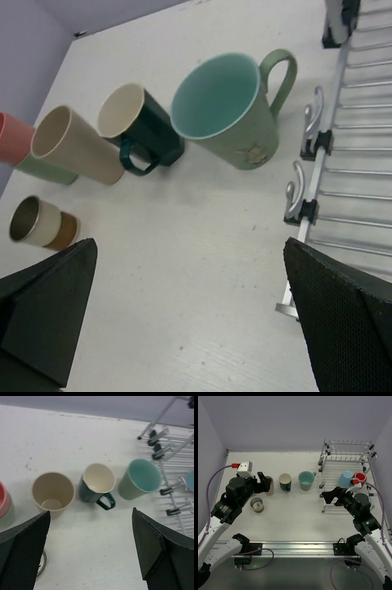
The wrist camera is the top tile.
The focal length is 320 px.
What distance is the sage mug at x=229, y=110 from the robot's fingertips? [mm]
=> About 289 mm straight-line.
